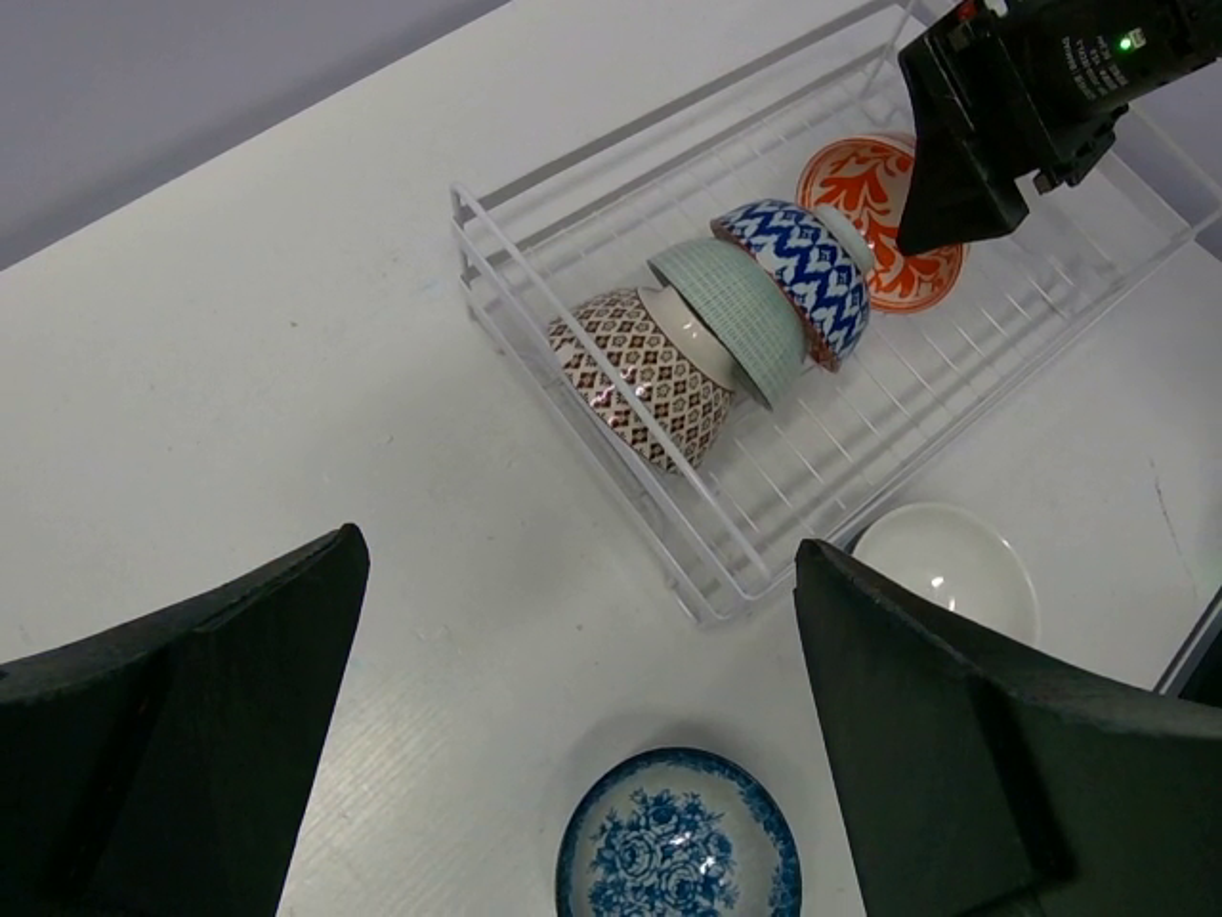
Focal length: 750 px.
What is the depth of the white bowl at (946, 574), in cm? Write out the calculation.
Physical span ~ 10.4 cm
Edges: (874, 519), (1038, 601)
Apparent span = sqrt((1038 - 874)**2 + (601 - 519)**2) = 183 px
Distance from the camera = focal length * physical span / apparent span = 750 * 10.4 / 183 = 42.6 cm
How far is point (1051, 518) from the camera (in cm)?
51.1
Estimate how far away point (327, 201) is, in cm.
52.6
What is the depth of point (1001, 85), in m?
0.333
